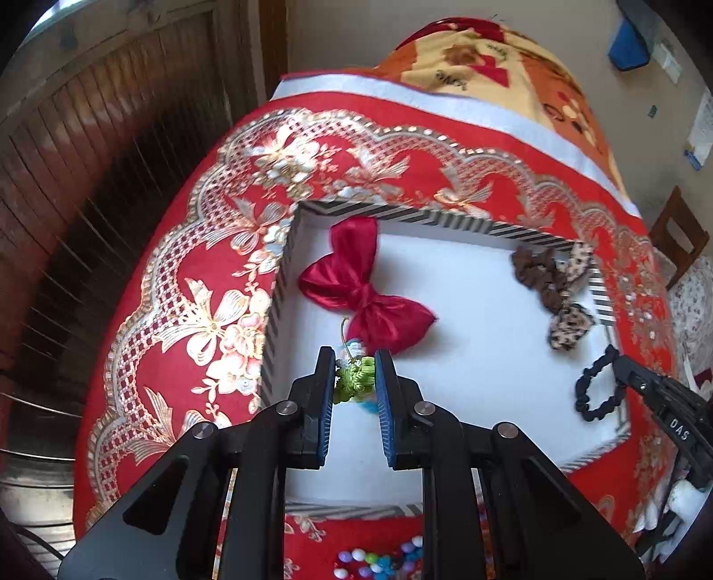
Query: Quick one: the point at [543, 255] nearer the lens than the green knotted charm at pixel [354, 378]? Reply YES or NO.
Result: NO
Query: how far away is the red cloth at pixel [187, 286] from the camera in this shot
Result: 214 millimetres
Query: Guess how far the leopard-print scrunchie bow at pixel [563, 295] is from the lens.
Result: 222 millimetres
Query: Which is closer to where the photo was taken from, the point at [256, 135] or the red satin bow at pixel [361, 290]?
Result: the red satin bow at pixel [361, 290]
